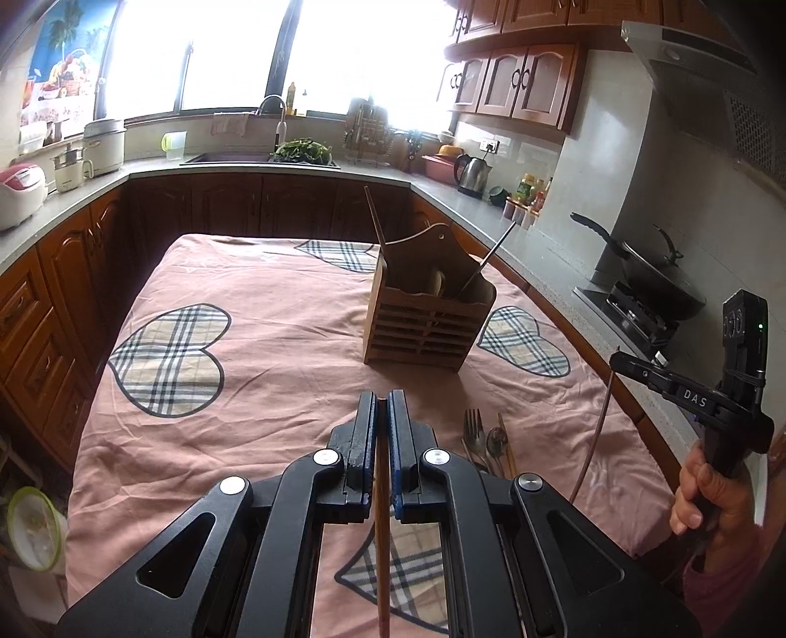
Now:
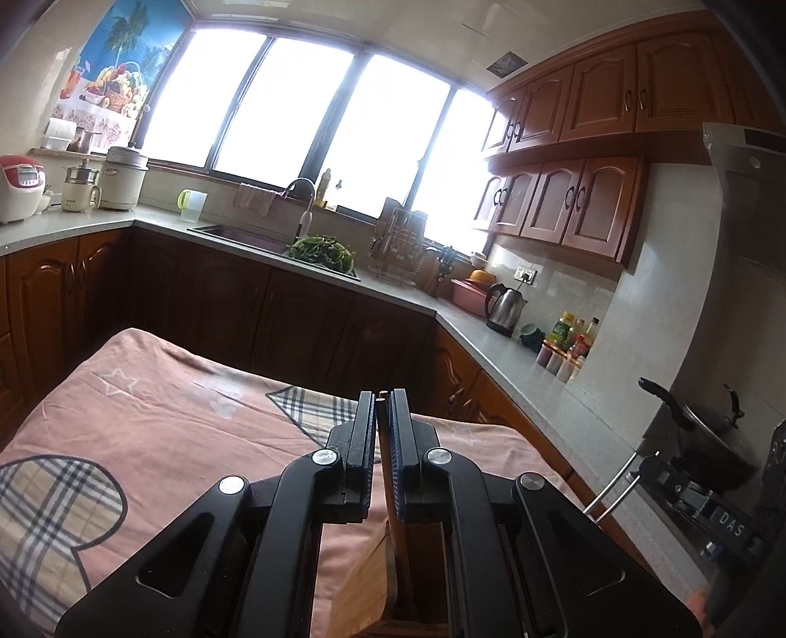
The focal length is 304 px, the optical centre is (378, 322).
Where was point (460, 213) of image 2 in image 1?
[422, 98]
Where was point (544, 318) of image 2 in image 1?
[510, 180]
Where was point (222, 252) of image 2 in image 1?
[214, 173]
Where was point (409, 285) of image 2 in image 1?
[384, 166]
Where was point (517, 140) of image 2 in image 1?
[465, 32]
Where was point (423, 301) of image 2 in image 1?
[398, 176]
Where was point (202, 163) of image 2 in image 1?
[171, 108]
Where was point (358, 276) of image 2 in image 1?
[338, 165]
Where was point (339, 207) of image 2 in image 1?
[309, 112]
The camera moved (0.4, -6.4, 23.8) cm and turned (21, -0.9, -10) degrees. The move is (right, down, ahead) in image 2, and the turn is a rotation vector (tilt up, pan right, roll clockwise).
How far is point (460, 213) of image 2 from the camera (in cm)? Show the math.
Same point in image 1: (422, 98)
Lens distortion: too large to triangulate
Estimated depth ≈ 194.4 cm
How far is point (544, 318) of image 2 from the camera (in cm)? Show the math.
Same point in image 1: (510, 180)
Lens distortion: too large to triangulate
Estimated depth ≈ 135.3 cm
